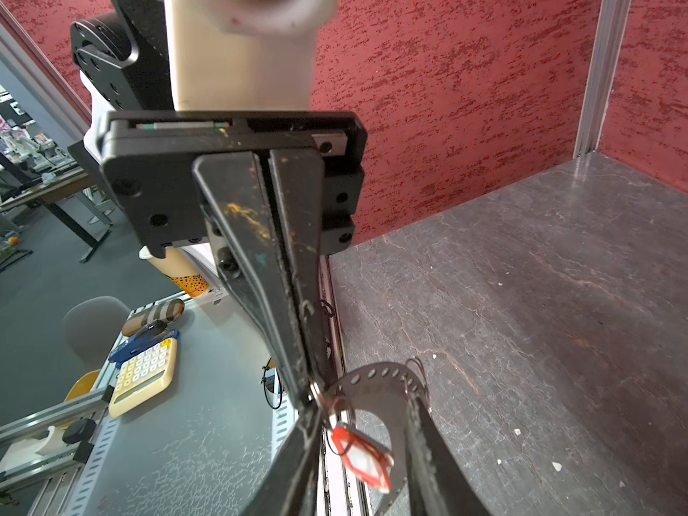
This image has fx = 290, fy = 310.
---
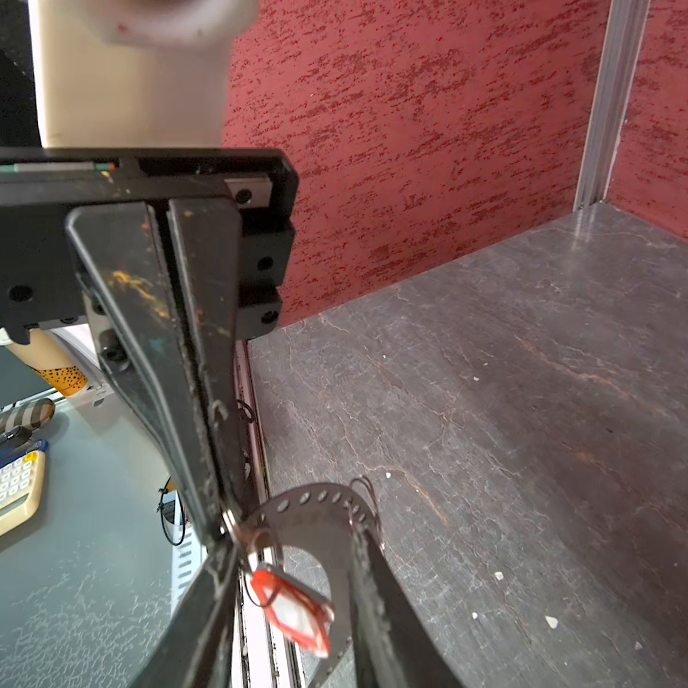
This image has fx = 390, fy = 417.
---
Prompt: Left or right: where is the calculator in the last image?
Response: Left.

